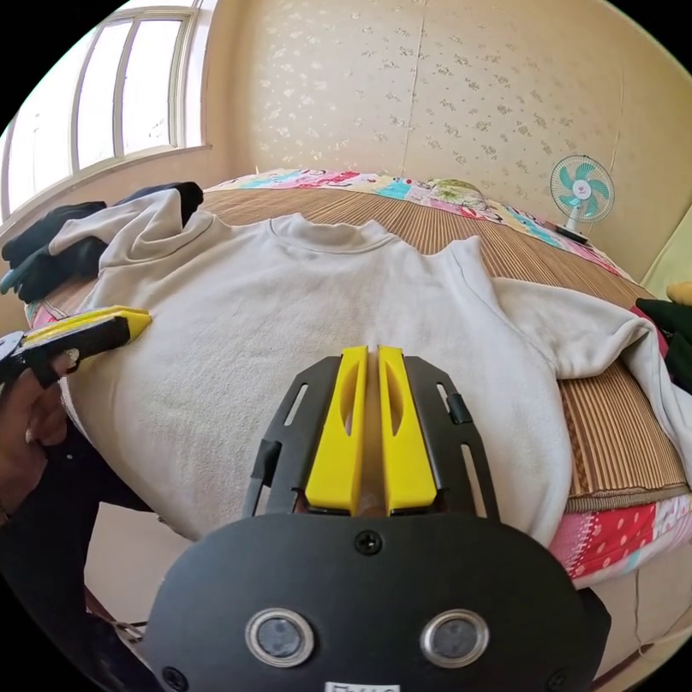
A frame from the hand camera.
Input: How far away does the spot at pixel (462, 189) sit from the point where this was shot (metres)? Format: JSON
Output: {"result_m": 1.017}
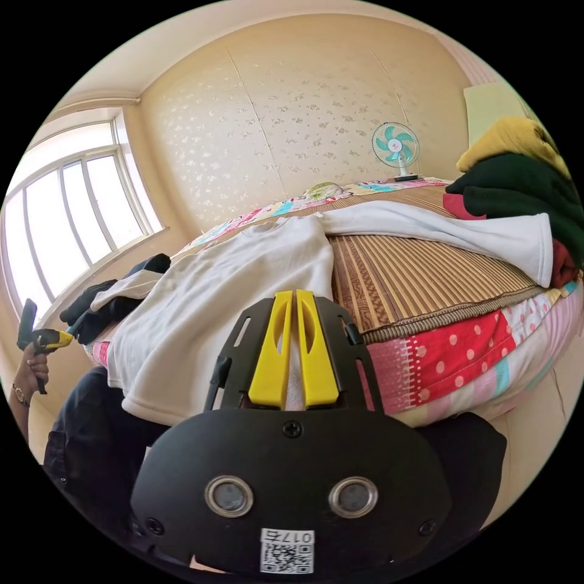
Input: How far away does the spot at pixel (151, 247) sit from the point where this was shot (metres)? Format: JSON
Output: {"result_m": 1.448}
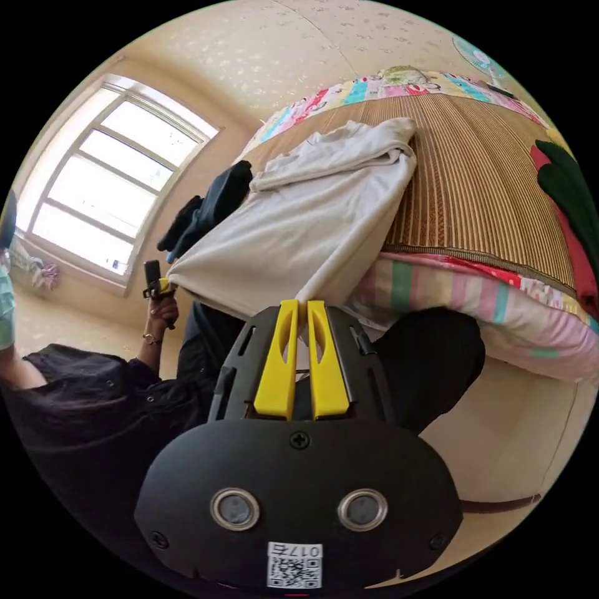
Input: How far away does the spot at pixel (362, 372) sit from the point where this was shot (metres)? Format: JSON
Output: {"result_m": 0.070}
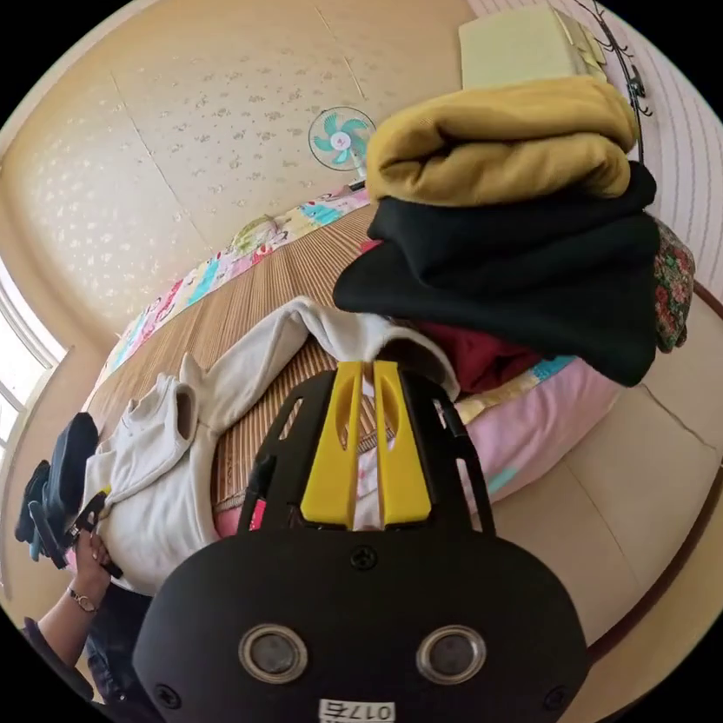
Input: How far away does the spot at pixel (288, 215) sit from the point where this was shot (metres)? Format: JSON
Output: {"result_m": 1.362}
